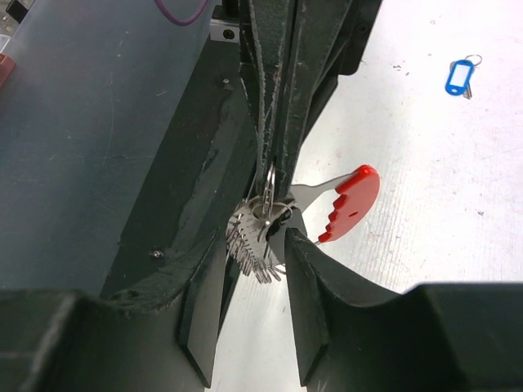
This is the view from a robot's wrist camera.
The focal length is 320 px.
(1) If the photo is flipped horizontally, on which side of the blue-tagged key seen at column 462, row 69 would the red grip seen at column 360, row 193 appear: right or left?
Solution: right
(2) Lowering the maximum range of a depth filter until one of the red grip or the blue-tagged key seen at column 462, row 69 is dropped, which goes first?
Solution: the blue-tagged key
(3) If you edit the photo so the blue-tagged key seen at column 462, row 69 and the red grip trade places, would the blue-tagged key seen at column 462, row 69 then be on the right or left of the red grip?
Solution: left
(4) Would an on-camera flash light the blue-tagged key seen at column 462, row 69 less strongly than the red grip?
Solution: yes
